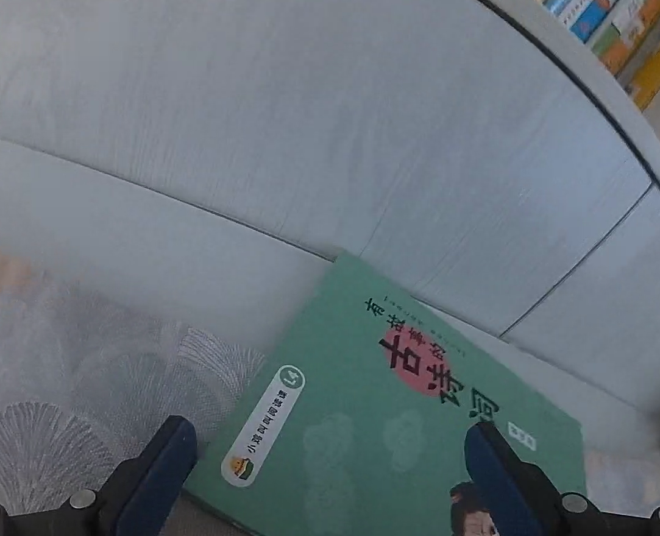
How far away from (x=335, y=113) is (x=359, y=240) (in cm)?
7.4

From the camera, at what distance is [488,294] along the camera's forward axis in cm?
23.2

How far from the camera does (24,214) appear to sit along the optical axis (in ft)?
0.45

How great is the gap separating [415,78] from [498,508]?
167mm

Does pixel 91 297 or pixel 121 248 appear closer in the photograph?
pixel 91 297

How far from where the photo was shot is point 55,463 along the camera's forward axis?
7.7 centimetres

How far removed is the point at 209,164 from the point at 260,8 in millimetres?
85

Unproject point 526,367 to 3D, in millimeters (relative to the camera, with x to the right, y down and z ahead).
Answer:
(153, 73, 256)

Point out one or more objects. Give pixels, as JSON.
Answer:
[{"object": "green book", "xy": [383, 439]}]

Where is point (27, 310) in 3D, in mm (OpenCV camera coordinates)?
(-111, 11, 104)

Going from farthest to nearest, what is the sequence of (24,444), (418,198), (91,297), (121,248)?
(418,198) → (121,248) → (91,297) → (24,444)

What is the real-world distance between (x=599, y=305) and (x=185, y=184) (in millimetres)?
293

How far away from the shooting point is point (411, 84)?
0.15m

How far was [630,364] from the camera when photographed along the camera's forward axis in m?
0.27

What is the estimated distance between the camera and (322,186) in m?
0.19

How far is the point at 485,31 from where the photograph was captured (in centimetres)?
13.3

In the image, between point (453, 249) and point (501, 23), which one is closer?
point (501, 23)

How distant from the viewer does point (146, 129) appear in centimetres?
17.1
